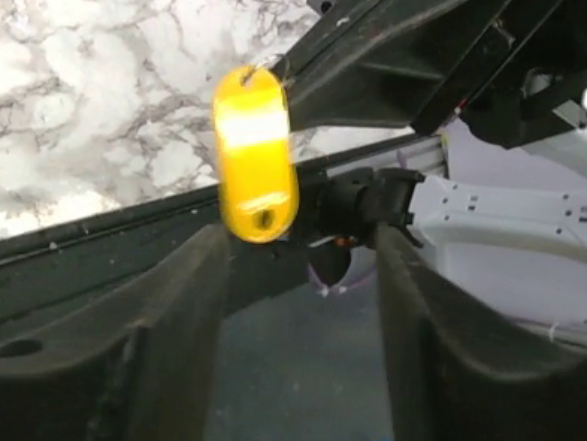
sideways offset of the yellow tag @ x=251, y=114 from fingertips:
14 mm left
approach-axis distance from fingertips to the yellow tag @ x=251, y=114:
29 mm
